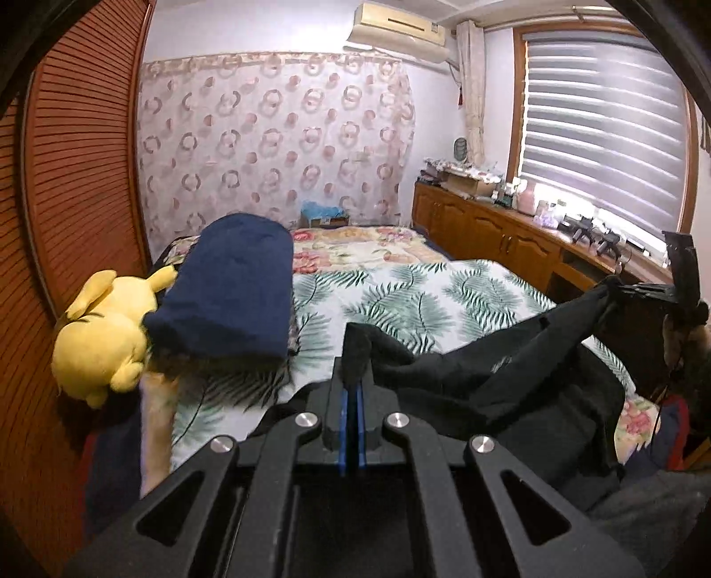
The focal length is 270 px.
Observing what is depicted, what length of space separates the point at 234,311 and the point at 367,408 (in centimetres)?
22.5

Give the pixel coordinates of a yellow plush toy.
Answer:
(102, 334)

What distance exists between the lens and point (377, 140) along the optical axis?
199.8cm

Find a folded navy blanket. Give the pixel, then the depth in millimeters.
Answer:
[236,285], 305 millimeters

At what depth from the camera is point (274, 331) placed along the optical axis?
0.884 feet

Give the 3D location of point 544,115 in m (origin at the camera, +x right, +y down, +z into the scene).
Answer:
(1.434, -1.345, 1.323)

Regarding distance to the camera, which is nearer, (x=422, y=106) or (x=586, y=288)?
(x=586, y=288)

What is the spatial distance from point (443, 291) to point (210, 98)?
2.07 meters

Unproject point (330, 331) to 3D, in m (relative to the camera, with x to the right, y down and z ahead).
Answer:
(-0.030, 0.050, 0.382)

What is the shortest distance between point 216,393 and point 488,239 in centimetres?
182.4

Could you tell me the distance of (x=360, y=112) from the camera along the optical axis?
1.84 meters

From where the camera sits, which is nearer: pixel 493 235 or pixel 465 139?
pixel 493 235

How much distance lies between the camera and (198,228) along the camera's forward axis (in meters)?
1.86

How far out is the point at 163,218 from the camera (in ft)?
5.60

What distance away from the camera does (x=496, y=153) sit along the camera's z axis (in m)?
1.82

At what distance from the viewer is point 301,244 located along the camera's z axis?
139.4cm

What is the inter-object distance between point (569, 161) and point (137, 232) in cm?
258.7

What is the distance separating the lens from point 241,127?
1616 millimetres

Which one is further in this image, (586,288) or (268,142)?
(268,142)
